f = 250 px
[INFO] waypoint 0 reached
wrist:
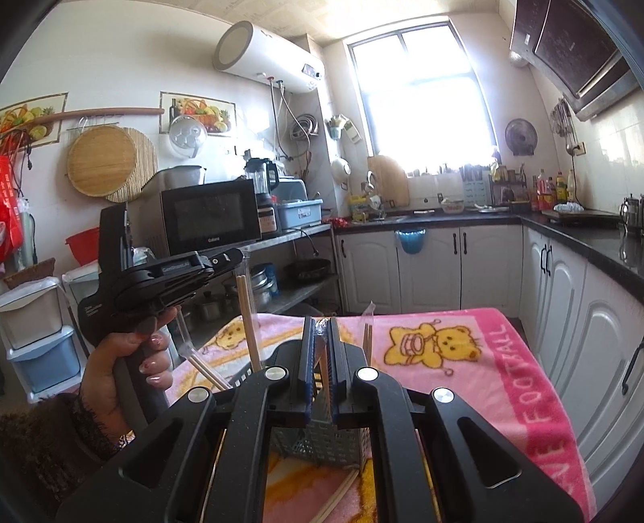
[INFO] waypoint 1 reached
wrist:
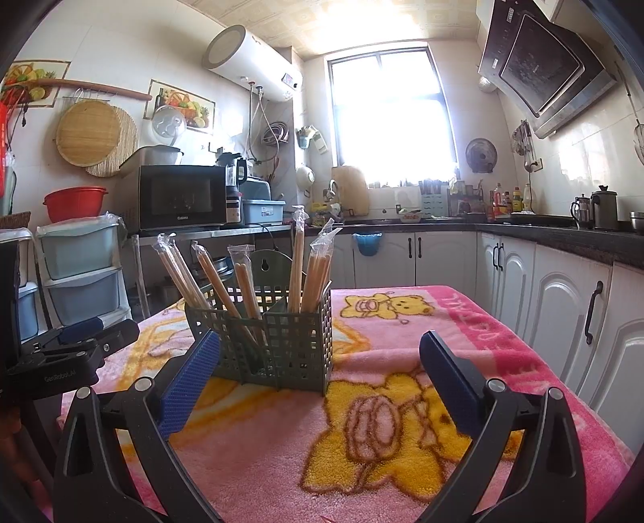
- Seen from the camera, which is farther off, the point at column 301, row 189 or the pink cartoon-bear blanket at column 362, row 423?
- the point at column 301, row 189
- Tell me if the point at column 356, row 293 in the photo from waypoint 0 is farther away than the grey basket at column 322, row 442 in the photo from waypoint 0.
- yes
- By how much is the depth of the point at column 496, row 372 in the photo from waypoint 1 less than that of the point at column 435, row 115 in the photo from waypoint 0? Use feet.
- 4.7 feet
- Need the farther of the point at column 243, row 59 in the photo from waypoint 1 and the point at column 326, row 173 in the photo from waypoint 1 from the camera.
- the point at column 326, row 173 in the photo from waypoint 1
